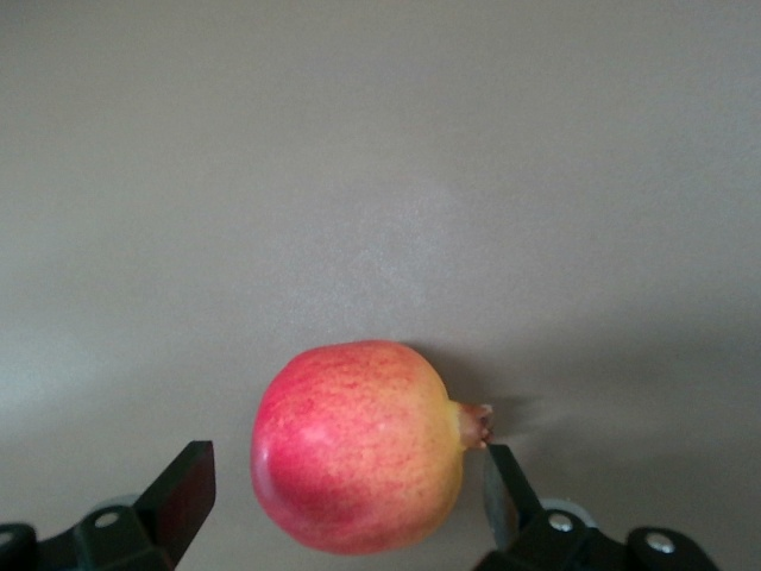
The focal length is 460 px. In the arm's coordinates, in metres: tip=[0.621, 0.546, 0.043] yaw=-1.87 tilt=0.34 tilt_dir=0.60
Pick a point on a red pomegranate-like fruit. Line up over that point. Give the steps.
Red pomegranate-like fruit: at (356, 445)
Where the gripper would land: (353, 454)
Error right in the picture ≈ 0.010 m
Error up in the picture ≈ 0.009 m
Picture right, in the arm's axes = (cos(yaw), sin(yaw)) = (cos(-1.87), sin(-1.87)) = (-0.295, -0.956)
Picture up, in the arm's axes = (-sin(yaw), cos(yaw)) = (0.956, -0.295)
Move = error right × picture right + error up × picture up = 0.010 × (-0.295, -0.956) + 0.009 × (0.956, -0.295) = (0.006, -0.012) m
Goal = tip + move = (0.621, 0.546) + (0.006, -0.012) = (0.627, 0.534) m
Length of the move = √(0.006² + (-0.012)²) = 0.013 m
Lined up before the move (within 0.02 m)? 0.013 < 0.02, so yes
